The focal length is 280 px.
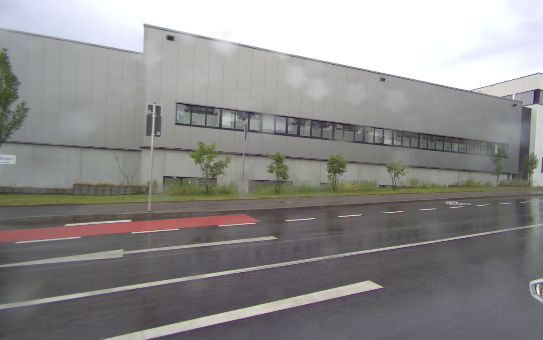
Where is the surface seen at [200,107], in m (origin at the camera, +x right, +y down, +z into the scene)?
(-5.30, -4.49, 20.27)

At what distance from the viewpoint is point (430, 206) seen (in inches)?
452

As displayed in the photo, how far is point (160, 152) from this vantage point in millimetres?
18199

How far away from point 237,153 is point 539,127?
3640 cm

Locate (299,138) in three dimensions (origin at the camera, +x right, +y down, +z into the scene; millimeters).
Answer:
(1981, -2422, 21324)

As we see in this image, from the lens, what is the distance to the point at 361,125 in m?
23.3

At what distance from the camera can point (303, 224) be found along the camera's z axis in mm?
21537

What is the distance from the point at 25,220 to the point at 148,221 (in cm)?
320

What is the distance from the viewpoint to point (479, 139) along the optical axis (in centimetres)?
2844

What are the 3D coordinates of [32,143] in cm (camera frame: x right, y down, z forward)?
(-1724, -195, 1992)

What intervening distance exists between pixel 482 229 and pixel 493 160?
21.2 metres

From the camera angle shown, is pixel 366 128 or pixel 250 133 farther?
pixel 366 128

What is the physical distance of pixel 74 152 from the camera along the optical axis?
20.8 meters

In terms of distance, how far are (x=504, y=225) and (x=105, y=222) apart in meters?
10.9

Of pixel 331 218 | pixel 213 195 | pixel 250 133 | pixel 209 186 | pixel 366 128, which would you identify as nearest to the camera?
pixel 213 195

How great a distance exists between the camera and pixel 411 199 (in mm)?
13179

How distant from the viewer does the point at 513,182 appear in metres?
26.5

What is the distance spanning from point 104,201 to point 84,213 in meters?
2.18

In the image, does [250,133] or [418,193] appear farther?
[250,133]

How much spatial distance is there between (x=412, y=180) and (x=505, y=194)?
641cm

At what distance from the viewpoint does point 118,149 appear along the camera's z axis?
21.8m

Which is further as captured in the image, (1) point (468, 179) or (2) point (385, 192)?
(1) point (468, 179)

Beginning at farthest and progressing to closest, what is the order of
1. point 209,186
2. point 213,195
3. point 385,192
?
1. point 385,192
2. point 209,186
3. point 213,195
